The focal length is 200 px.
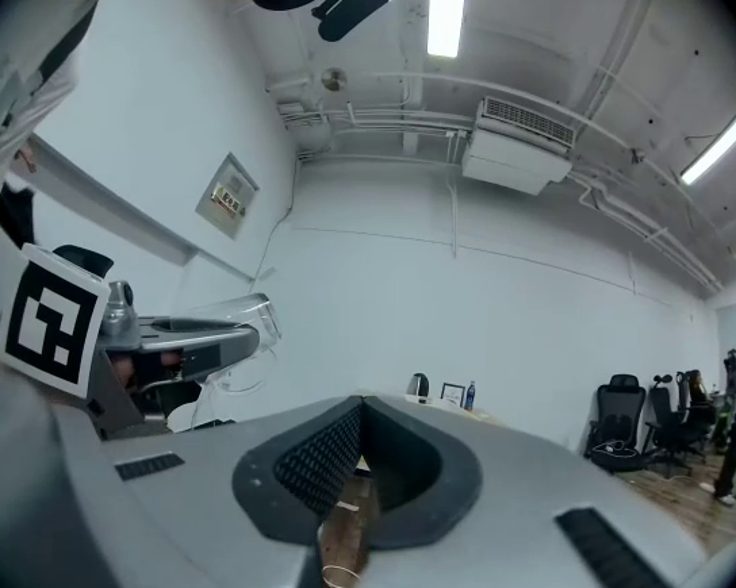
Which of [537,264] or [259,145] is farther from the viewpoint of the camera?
[537,264]

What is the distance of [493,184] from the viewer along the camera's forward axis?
6.486 ft

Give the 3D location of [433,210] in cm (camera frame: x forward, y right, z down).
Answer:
(195.5, 66.6, -84.9)

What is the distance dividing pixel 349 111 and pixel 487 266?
1.961 meters

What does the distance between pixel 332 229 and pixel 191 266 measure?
131.6 cm

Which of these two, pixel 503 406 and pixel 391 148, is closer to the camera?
pixel 503 406

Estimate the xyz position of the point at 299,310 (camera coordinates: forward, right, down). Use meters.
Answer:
(1.831, -0.634, 0.150)

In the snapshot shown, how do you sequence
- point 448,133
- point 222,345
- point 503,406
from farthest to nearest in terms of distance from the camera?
point 448,133, point 503,406, point 222,345

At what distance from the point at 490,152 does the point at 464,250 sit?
3.116 feet

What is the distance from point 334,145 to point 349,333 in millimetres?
2089

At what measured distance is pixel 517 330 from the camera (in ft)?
5.188

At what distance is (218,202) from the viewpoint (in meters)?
1.308

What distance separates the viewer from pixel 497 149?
56.54 inches

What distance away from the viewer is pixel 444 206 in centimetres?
195.6

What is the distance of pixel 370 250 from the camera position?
1.912m

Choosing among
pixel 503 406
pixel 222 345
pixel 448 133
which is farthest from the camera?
pixel 448 133

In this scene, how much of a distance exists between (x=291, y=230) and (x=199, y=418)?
2.039 m

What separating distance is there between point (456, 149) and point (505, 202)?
76.6 centimetres

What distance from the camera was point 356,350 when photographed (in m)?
1.689

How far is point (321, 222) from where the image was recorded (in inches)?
80.88

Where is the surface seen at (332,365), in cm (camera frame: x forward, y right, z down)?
(167.5, -30.5, 61.6)

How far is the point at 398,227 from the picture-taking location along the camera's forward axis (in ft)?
6.376

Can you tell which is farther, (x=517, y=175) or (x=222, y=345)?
(x=517, y=175)
